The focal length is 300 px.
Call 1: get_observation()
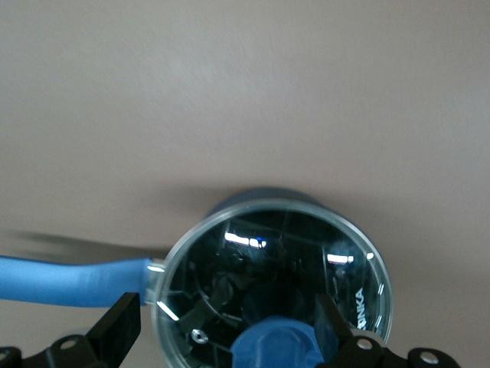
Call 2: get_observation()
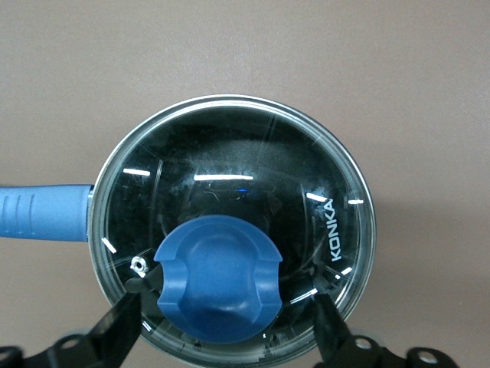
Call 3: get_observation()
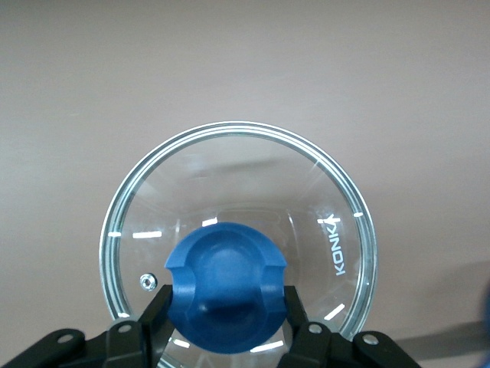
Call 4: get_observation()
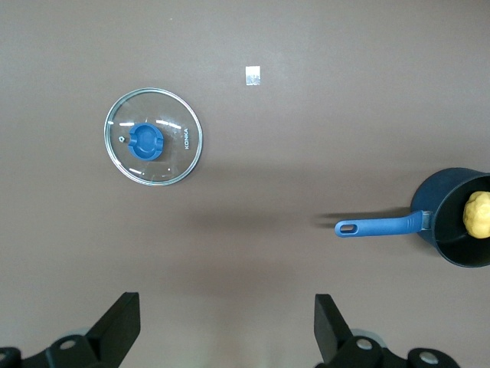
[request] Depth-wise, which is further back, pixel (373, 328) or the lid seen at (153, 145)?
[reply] Pixel (373, 328)
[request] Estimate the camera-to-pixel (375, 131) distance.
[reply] 53.5 centimeters
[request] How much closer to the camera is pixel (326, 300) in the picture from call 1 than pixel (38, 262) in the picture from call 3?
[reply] 23.7 centimeters
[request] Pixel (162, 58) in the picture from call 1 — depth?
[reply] 26.6 centimeters
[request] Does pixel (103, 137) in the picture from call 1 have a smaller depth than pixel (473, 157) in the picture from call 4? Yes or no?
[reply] Yes
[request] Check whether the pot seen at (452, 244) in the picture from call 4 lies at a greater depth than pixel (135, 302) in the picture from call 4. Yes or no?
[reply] Yes
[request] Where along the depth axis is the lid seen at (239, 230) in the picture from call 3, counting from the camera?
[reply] 15.1 centimeters
